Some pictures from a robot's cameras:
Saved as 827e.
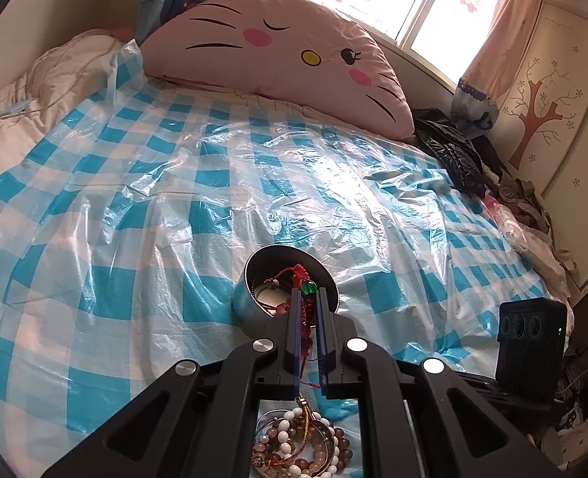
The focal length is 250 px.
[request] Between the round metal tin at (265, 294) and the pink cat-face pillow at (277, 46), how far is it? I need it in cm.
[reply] 77.4 cm
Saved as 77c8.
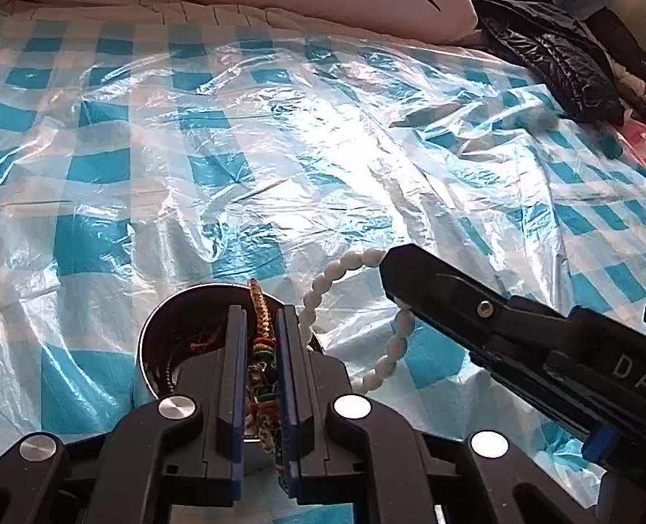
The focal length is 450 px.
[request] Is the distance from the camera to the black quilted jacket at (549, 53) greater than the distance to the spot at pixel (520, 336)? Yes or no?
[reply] yes
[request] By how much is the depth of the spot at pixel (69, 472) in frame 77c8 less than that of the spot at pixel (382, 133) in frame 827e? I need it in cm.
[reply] 79.6 cm
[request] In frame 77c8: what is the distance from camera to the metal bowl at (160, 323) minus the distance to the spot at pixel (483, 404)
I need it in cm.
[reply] -5.5 cm
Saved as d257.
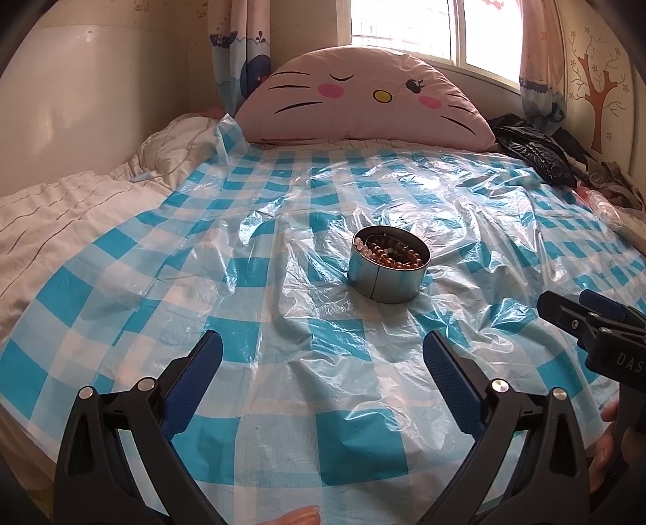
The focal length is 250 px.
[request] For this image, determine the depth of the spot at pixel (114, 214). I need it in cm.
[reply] 27.7 cm
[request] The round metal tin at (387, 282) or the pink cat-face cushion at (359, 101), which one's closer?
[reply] the round metal tin
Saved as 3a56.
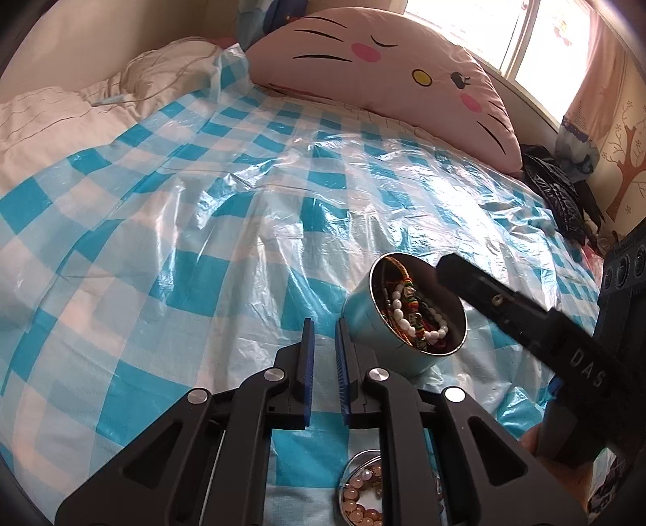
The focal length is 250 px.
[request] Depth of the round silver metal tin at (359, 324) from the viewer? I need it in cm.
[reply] 17.5 cm
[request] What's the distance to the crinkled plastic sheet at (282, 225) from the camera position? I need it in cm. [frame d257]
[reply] 38.7 cm
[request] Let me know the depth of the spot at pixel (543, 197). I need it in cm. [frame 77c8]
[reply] 47.5 cm
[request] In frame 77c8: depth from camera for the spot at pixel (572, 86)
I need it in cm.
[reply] 80.8 cm
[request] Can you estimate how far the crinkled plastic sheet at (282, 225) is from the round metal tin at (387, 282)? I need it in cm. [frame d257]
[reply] 19.8 cm
